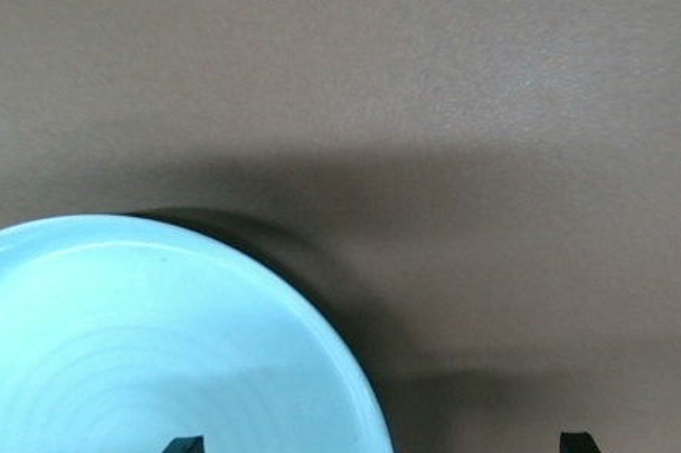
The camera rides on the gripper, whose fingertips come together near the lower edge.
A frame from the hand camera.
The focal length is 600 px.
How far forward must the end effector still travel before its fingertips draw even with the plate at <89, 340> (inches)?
1.8 inches
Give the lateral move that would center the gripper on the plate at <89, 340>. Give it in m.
Left 0.104 meters
